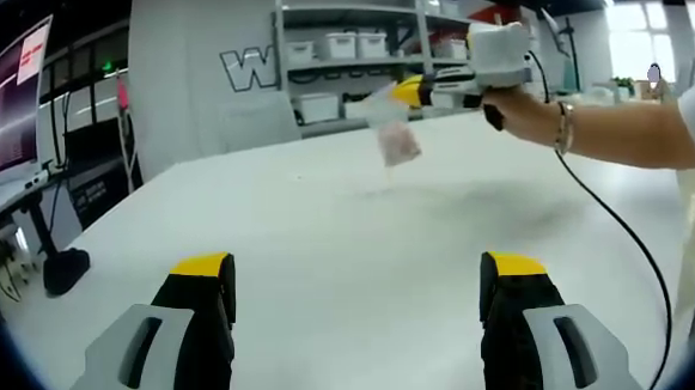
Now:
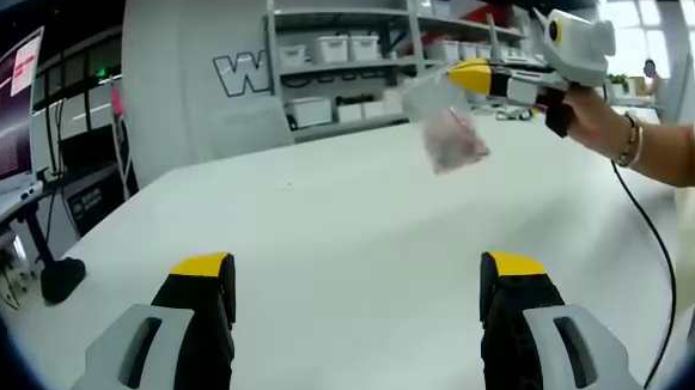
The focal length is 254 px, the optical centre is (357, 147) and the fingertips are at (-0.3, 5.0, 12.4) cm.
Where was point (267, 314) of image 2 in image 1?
[271, 305]
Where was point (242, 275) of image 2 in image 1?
[243, 271]
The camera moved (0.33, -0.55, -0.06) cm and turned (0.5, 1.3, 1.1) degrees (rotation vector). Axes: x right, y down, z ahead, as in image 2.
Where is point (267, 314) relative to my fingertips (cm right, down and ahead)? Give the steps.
Same point in image 1: (271, 305)
Lens distortion: too large to triangulate
Estimated depth ~ 16.9 cm
Right of the camera ~ -7.5 cm
Down from the camera ~ 13.9 cm
From the fingertips = (right, down, depth) - fingertips = (-7.5, 13.9, 16.9) - (-0.3, 5.0, 12.4) = (-7.2, 8.9, 4.5) cm
Is that point where the fingertips would close? no
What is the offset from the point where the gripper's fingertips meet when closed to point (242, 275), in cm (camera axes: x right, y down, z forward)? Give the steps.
Same point in image 1: (243, 271)
Lens distortion: too large to triangulate
Estimated depth ~ 22.2 cm
Right of the camera ~ -12.1 cm
Down from the camera ~ 13.5 cm
From the fingertips = (right, down, depth) - fingertips = (-12.1, 13.5, 22.2) - (-0.3, 5.0, 12.4) = (-11.8, 8.5, 9.8) cm
Is that point where the fingertips would close? no
